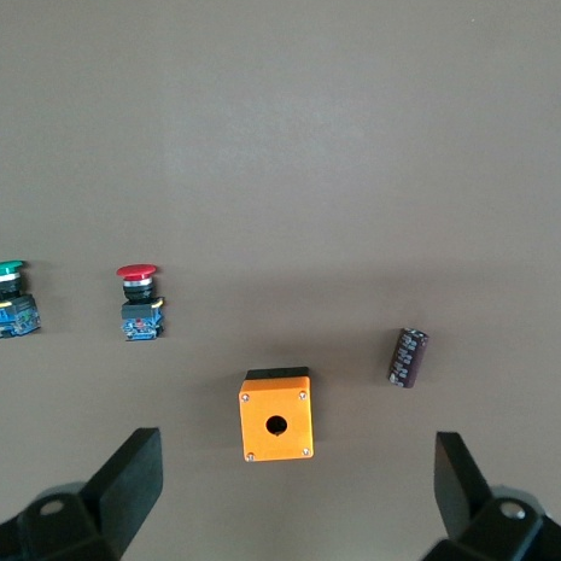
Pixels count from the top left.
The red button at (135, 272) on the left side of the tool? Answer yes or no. Yes.
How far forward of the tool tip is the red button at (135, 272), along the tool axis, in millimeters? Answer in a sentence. The along-axis distance from the fingertips to the red button at (135, 272) works out to 325 mm.
